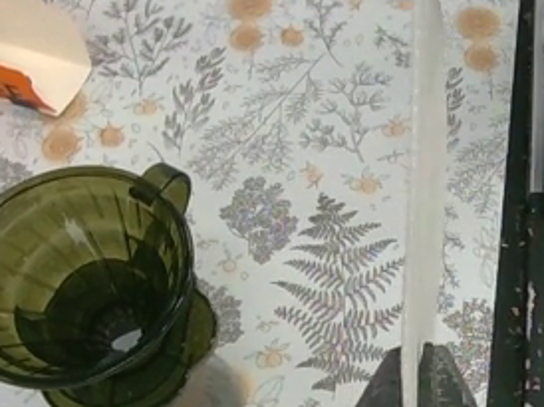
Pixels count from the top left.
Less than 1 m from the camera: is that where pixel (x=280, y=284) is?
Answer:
yes
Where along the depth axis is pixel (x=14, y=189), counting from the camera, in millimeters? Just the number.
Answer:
379
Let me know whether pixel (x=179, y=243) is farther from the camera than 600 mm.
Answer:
no
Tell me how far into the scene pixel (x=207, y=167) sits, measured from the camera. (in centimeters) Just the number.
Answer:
63.1
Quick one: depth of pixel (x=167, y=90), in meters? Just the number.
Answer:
0.678
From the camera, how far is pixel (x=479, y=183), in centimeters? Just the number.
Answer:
59.1
